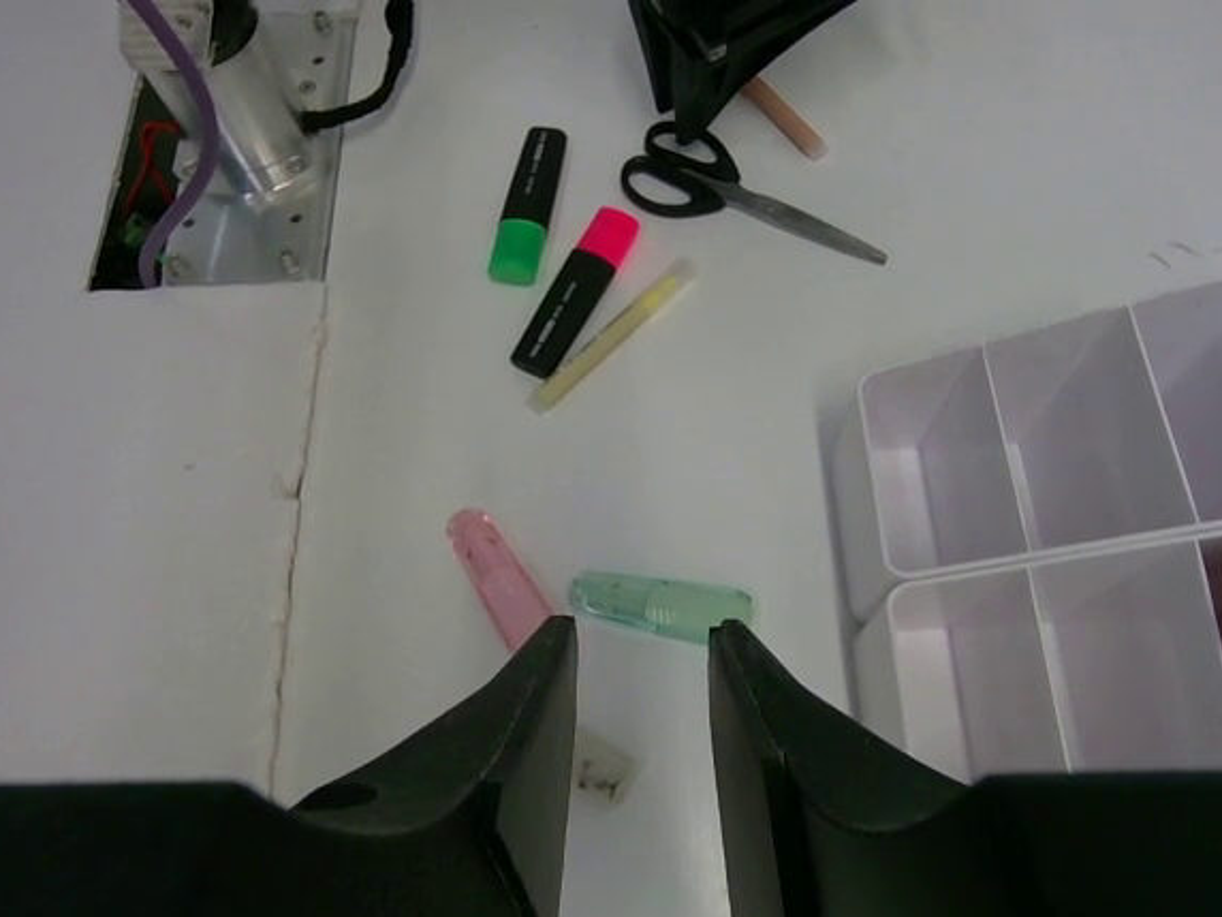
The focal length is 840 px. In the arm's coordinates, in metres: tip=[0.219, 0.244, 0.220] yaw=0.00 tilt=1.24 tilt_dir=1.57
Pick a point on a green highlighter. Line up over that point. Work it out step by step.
Green highlighter: pixel (680, 610)
Going straight down, the gripper lands at: (652, 774)
Offset right in the picture ≈ 0.014 m
Offset up in the picture ≈ 0.071 m
Picture right, in the arm's axes = (cos(yaw), sin(yaw)) = (cos(0.00), sin(0.00)) = (1.000, 0.000)
Picture up, in the arm's axes = (-sin(yaw), cos(yaw)) = (0.000, 1.000)
Move = offset right · picture right + offset up · picture up = 0.014 · (1.000, 0.000) + 0.071 · (0.000, 1.000) = (0.014, 0.071) m
New position = tip + move = (0.219, 0.244) + (0.014, 0.071) = (0.233, 0.315) m
Distance to move = √(0.014² + 0.071²) = 0.072 m
Lined up already (within 0.02 m)? 0.072 ≥ 0.02, so no
